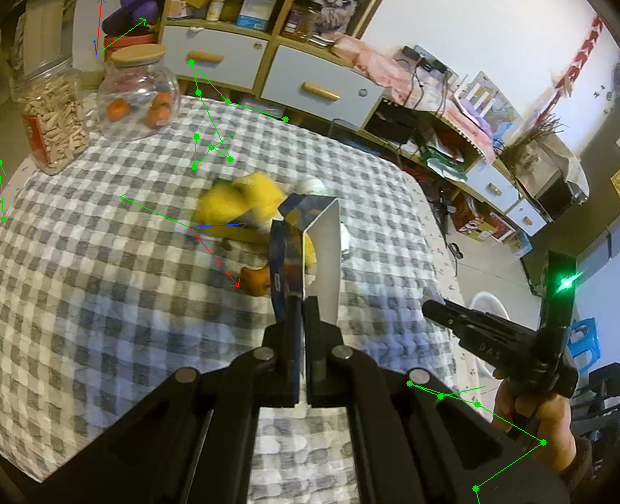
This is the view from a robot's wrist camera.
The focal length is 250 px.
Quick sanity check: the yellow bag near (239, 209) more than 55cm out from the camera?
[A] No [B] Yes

A

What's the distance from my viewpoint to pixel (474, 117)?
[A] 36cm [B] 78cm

B

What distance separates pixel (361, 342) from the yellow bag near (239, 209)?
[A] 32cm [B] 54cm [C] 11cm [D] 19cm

D

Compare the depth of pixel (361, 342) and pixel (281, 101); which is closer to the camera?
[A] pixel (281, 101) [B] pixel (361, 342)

B

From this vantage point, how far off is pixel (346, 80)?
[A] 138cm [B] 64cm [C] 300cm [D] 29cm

B

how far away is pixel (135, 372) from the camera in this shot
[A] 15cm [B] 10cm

A

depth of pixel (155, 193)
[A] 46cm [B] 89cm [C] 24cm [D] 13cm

C

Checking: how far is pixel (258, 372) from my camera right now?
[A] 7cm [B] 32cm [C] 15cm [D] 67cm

A

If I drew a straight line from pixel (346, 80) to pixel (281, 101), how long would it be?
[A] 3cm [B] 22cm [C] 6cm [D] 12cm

B

